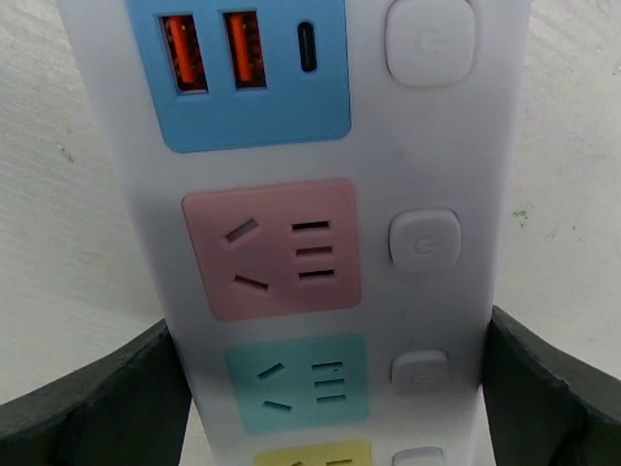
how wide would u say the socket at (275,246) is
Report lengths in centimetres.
About 3.3 cm.
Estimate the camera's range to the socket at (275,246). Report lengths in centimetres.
About 10.4 cm.
